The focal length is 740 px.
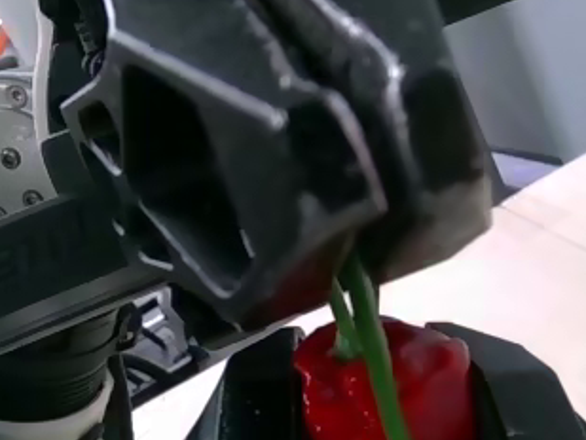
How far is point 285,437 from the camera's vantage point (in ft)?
0.22

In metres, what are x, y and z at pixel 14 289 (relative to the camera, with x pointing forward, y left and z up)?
(0.115, 0.043, -0.011)

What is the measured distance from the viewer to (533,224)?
63.4cm

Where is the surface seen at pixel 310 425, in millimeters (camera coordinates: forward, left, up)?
(69, -1, -19)

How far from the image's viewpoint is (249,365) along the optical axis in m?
0.08

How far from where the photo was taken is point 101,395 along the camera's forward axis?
25.4 centimetres

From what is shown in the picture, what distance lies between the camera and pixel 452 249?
0.208ft

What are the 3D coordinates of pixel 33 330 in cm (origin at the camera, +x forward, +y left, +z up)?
(12.8, 4.5, -1.9)

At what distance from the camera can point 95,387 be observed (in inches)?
9.85

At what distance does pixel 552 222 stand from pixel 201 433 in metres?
0.60

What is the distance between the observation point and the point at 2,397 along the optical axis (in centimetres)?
23.0

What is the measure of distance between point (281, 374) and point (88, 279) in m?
0.05

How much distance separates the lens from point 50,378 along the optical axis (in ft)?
0.76

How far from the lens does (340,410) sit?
0.07 metres
